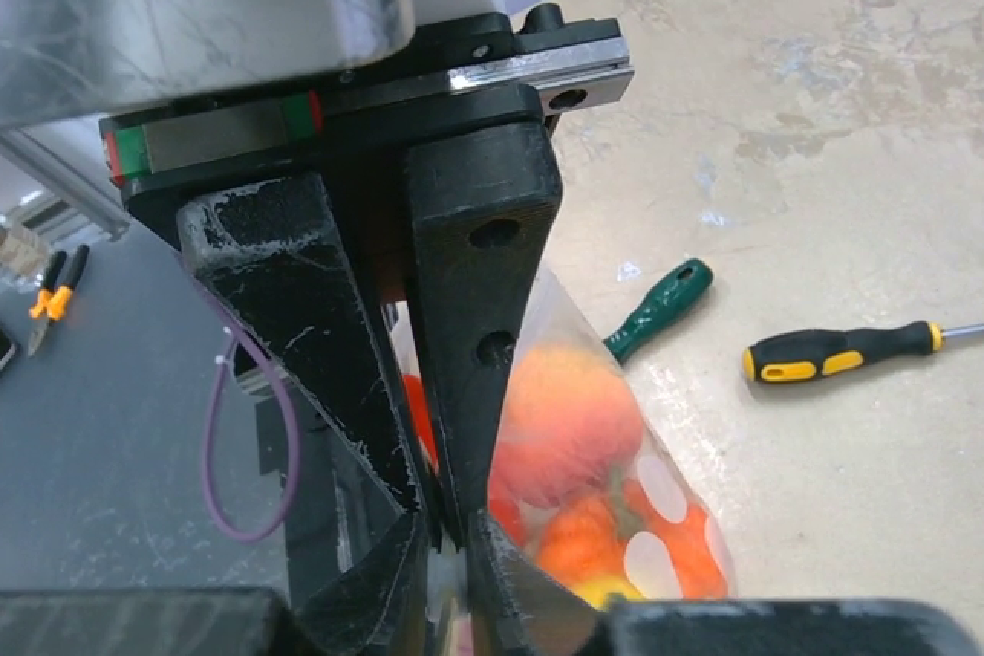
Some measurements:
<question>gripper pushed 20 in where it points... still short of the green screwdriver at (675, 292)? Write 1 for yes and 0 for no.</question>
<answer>0</answer>
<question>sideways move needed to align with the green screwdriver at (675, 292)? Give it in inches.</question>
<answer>Roughly 5.9 in right for the green screwdriver at (675, 292).</answer>
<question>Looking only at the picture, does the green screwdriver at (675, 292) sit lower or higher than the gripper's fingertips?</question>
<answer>The green screwdriver at (675, 292) is higher in the picture.</answer>
